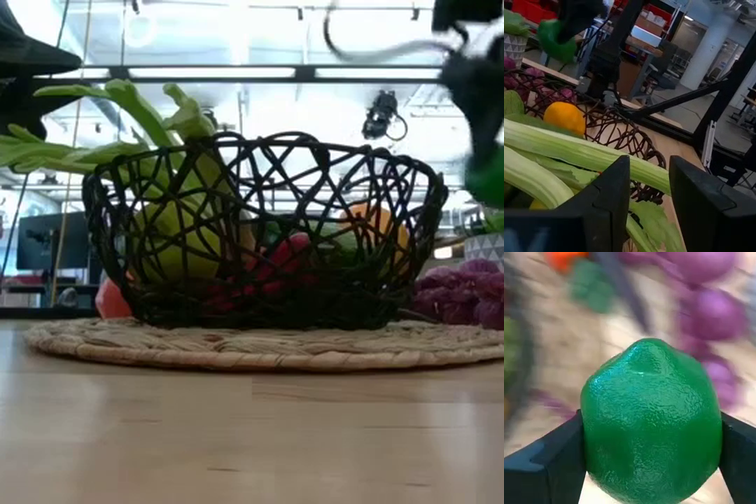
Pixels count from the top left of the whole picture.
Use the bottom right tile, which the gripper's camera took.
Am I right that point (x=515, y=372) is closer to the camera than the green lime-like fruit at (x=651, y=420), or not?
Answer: no
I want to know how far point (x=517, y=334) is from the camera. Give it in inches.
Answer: about 9.6 in
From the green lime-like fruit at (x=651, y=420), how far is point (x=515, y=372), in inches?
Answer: about 8.3 in
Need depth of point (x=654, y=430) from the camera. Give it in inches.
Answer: about 3.1 in
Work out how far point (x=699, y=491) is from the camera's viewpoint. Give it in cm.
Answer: about 27.5 cm
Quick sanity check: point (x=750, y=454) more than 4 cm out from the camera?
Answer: yes
